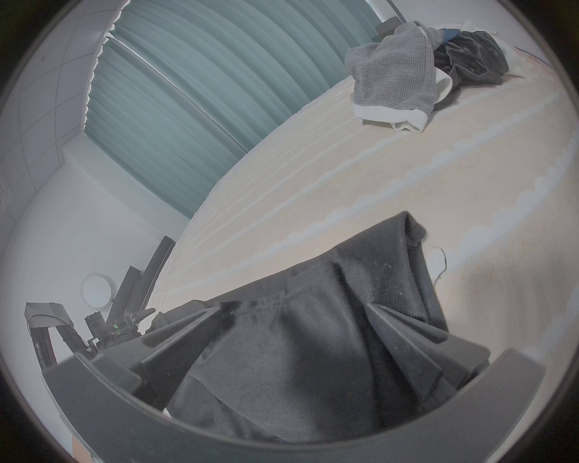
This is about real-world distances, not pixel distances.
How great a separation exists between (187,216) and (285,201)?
270.1 cm

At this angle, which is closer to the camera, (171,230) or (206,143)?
(206,143)

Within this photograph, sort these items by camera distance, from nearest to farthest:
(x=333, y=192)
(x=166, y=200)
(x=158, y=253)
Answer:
(x=333, y=192) < (x=158, y=253) < (x=166, y=200)

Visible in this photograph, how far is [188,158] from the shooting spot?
154.7 cm

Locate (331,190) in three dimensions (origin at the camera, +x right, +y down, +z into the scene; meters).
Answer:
(0.049, -0.047, 0.173)

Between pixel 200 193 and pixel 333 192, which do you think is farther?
pixel 200 193

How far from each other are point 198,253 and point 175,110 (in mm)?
1718

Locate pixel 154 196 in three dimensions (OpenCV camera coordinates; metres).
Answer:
(-2.118, -0.550, 1.950)

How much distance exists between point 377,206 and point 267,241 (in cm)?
13.6

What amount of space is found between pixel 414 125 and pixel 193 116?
72.38 inches

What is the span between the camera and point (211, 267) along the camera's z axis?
28.8 centimetres

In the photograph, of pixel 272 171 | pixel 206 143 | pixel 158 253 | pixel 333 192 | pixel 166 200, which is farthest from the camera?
pixel 166 200

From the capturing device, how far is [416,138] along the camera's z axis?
0.127 meters

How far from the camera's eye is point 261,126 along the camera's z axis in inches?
50.85

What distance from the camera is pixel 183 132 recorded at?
4.269ft

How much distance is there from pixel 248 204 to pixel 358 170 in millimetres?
248

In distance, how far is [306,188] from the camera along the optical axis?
0.698 ft

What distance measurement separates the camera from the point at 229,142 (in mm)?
1417

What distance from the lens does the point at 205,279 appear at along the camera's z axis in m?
0.278

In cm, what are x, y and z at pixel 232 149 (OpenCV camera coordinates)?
(-59.5, -86.7, 147.8)

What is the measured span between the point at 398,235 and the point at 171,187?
101.35 inches

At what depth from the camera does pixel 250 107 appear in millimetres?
1152

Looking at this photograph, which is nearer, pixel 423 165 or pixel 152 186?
pixel 423 165
